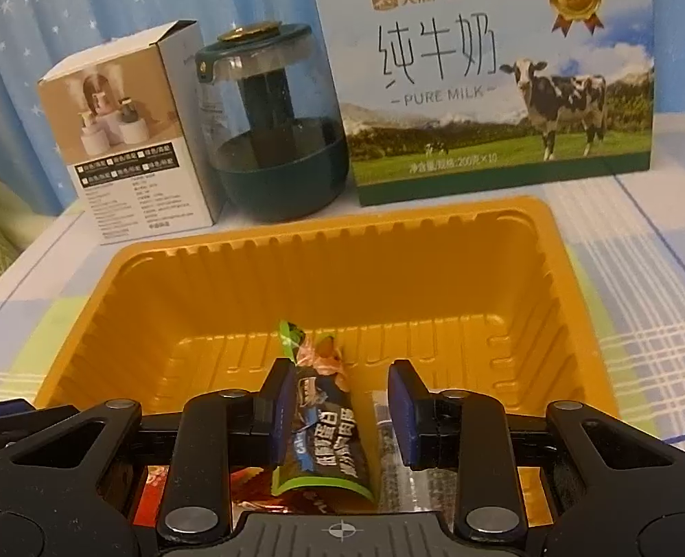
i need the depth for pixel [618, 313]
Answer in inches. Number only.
11.4

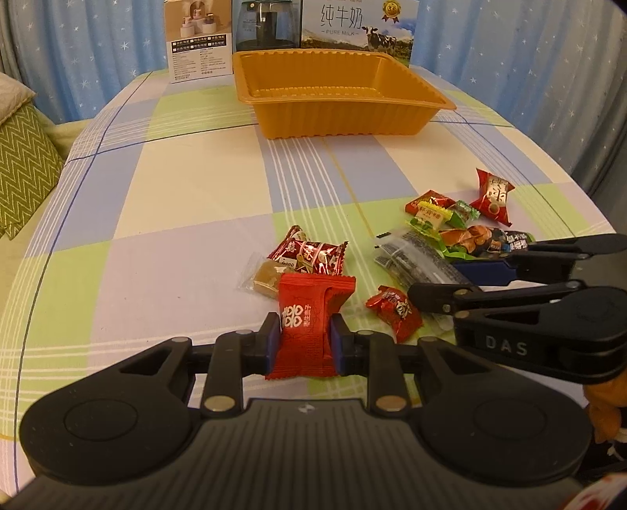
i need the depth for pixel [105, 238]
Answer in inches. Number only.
8.5

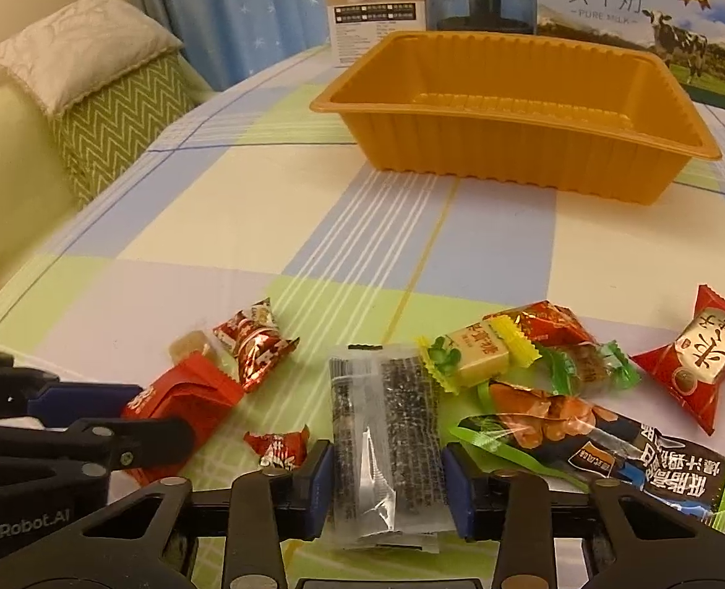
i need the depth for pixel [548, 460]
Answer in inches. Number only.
5.8

